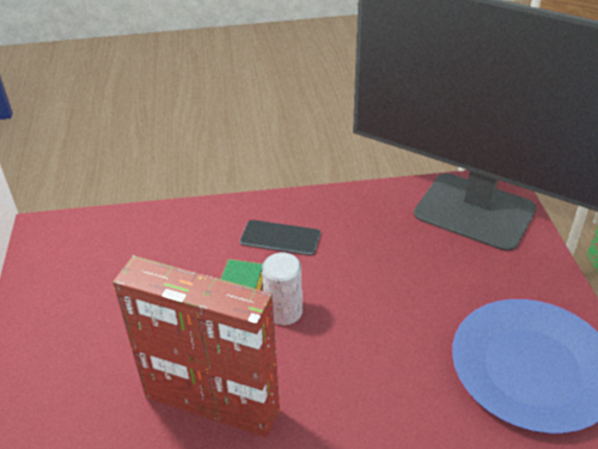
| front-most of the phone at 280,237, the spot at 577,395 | spot at 577,395 |
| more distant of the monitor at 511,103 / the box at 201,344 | monitor |
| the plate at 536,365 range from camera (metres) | 1.18 |
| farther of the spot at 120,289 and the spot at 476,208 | spot at 476,208 |
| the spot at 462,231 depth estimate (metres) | 1.42 |
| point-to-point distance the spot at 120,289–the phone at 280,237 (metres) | 0.49 |
